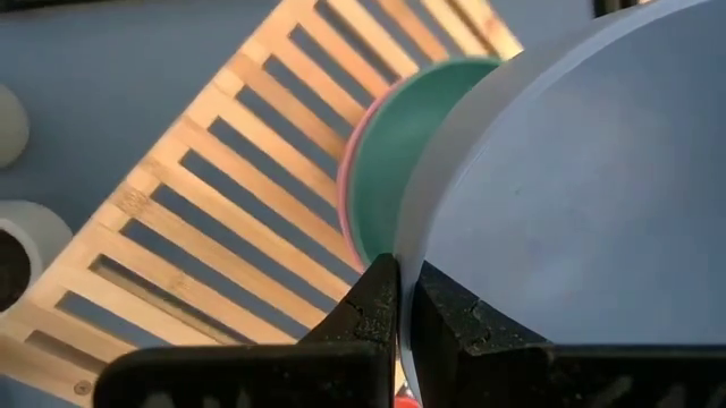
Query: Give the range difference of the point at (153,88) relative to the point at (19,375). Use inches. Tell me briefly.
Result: Roughly 5.8 inches farther from the camera.
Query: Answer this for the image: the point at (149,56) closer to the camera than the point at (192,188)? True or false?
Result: false
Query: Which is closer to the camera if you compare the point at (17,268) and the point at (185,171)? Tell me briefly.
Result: Should be the point at (185,171).
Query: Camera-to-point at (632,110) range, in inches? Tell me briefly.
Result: 4.7 inches.
